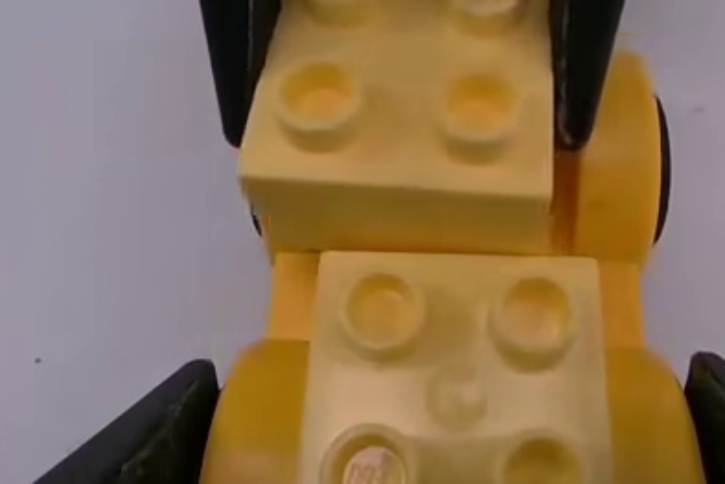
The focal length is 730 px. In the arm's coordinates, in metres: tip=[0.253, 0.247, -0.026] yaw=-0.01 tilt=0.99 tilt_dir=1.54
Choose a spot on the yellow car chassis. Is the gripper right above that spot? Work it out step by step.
Yellow car chassis: pixel (617, 173)
Where the gripper would land: (454, 400)
Offset right in the picture ≈ 0.022 m
Offset up in the picture ≈ 0.027 m
Picture right, in the arm's axes = (cos(yaw), sin(yaw)) = (cos(-0.01), sin(-0.01)) = (1.000, -0.010)
Picture up, in the arm's axes = (-sin(yaw), cos(yaw)) = (0.010, 1.000)
Move = offset right × picture right + offset up × picture up = 0.022 × (1.000, -0.010) + 0.027 × (0.010, 1.000) = (0.022, 0.027) m
Target = tip + move = (0.253, 0.247) + (0.022, 0.027) = (0.275, 0.274) m
Length of the move = √(0.022² + 0.027²) = 0.035 m
Lined up (within 0.02 m)? 0.035 ≥ 0.02, so no
